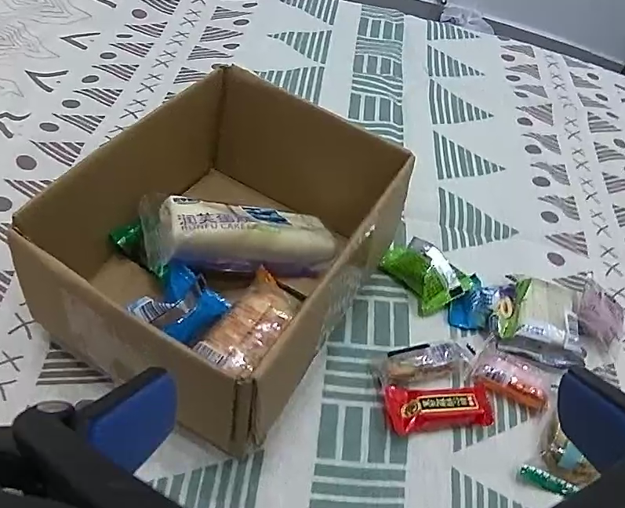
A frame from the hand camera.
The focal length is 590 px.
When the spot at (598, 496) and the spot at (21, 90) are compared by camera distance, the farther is the spot at (21, 90).
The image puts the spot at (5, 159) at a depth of 16.7 in.
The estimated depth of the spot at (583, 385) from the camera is 4.6 in.
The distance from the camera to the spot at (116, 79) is 20.6 in.
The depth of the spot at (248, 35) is 23.6 in.
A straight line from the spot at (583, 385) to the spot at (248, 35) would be 22.3 in long.
